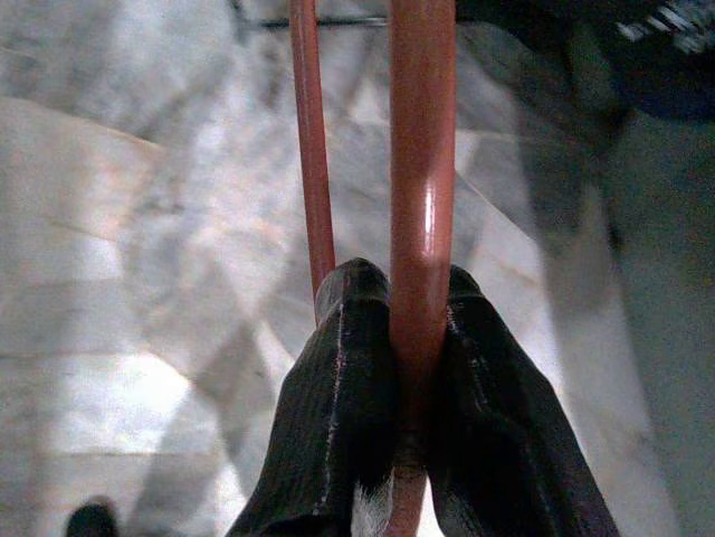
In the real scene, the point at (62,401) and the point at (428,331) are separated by 32.7 in, point to point.
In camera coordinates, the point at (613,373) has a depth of 31.8 in.
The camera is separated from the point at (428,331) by 2.5 in.
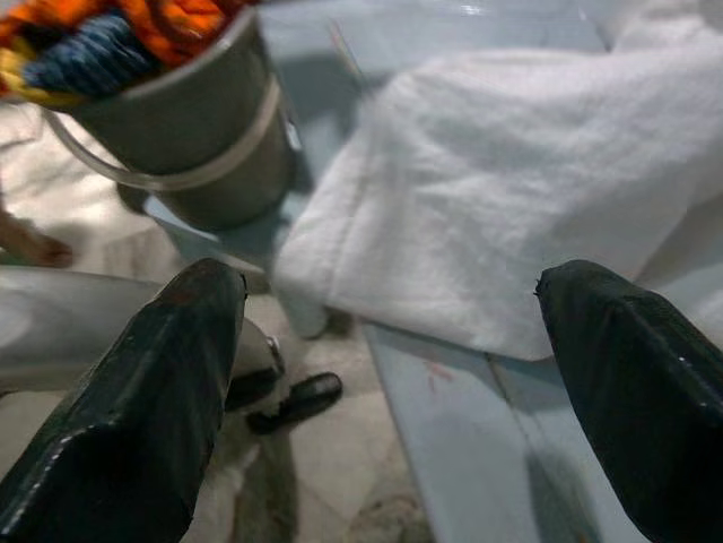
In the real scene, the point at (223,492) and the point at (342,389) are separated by 11.1 in, point to point.
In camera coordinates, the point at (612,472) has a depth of 2.8 in.
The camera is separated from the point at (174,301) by 3.0 in.
